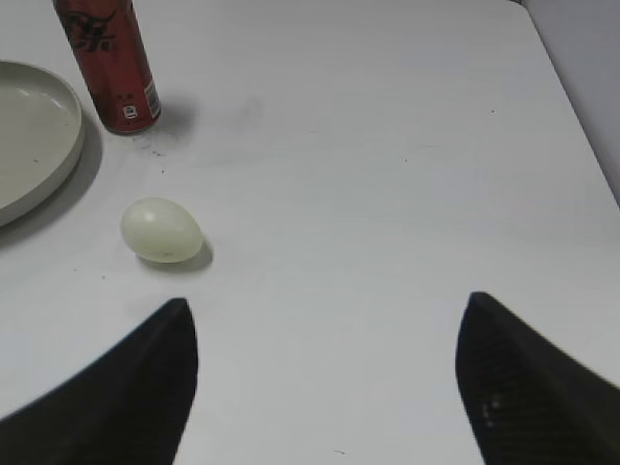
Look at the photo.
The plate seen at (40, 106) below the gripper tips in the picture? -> No.
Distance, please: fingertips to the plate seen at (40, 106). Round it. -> Looks like 18 in.
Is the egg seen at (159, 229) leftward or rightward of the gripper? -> Easy: left.
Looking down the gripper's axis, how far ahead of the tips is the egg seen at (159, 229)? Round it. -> 9 in along the approach axis.
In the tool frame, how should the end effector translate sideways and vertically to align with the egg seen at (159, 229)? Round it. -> You'd move 4 in to the left and 3 in down.
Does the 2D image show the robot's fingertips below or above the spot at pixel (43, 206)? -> In the 2D image, the robot's fingertips are below the spot at pixel (43, 206).
